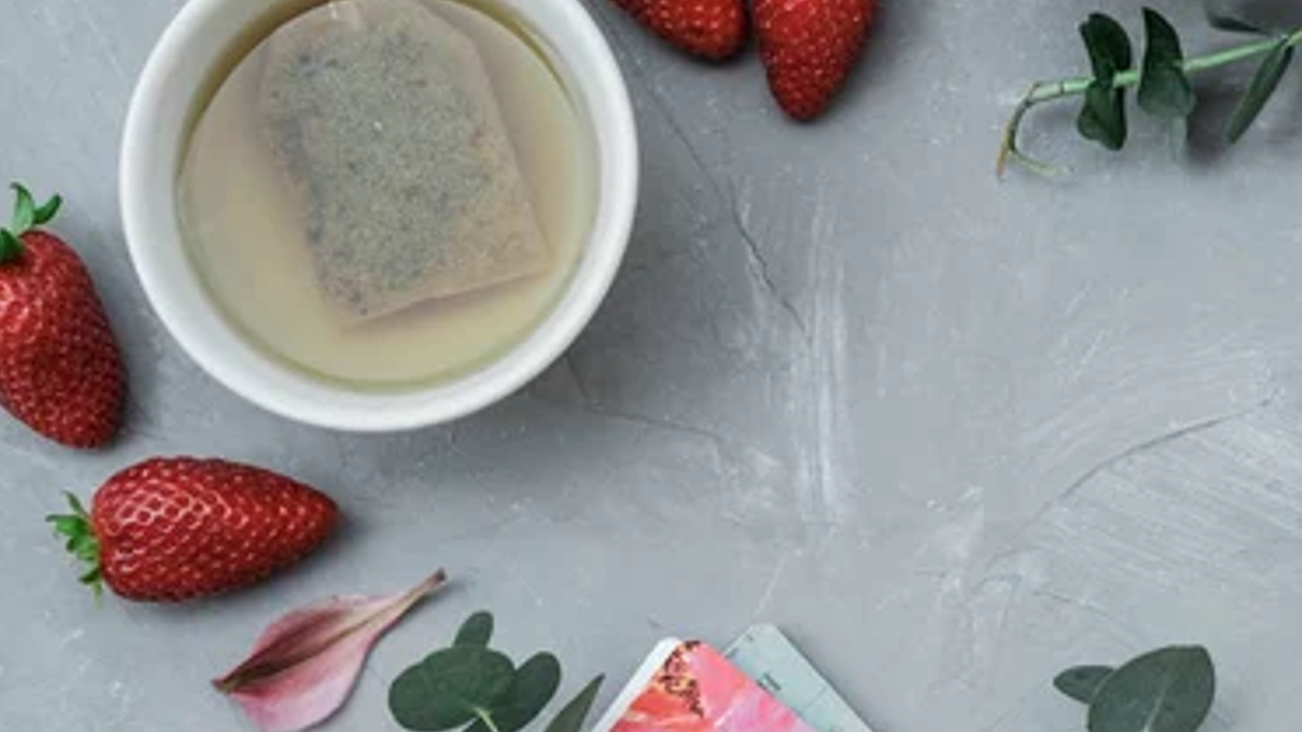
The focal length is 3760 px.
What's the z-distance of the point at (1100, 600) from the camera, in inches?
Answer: Estimated at 30.9 inches.
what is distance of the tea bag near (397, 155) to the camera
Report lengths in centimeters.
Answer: Close to 74.8 centimeters.
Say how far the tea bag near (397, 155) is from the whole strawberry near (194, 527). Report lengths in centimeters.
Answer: Approximately 8.8 centimeters.
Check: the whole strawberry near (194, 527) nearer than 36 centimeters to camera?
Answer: No.
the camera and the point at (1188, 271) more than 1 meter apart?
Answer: No.
